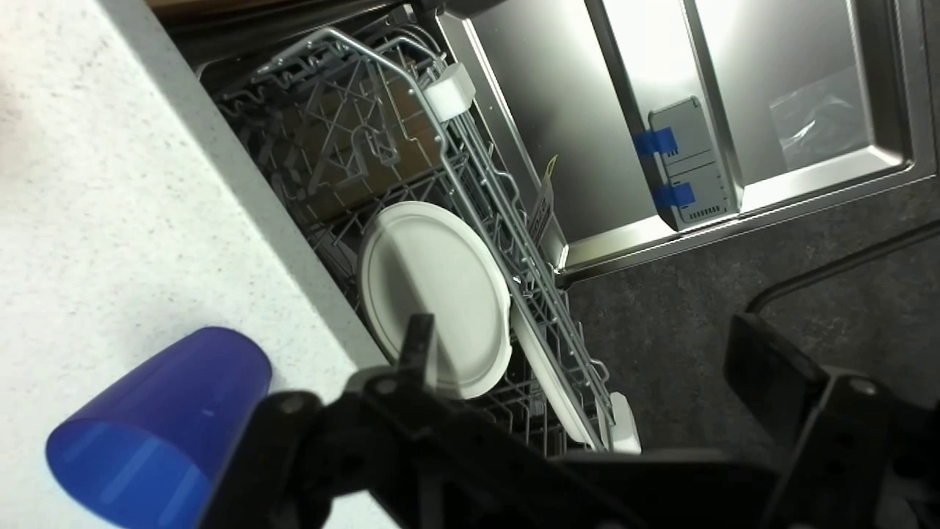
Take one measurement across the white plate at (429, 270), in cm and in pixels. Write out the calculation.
True size ≈ 17.5 cm
Edge pixels: (392, 206), (480, 394)
Size in pixels = √((480 − 392)² + (394 − 206)²) = 208 px
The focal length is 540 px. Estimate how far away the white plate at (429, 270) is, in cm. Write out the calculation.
Depth = focal length × true size ÷ size in pixels = 540 × 17.5 ÷ 208 = 45.4 cm
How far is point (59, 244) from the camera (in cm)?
27.5
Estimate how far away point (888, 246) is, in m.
1.08
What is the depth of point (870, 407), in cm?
10.9
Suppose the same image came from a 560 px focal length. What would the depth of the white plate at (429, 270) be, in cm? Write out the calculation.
Depth = focal length × true size ÷ size in pixels = 560 × 17.5 ÷ 208 = 47.1 cm
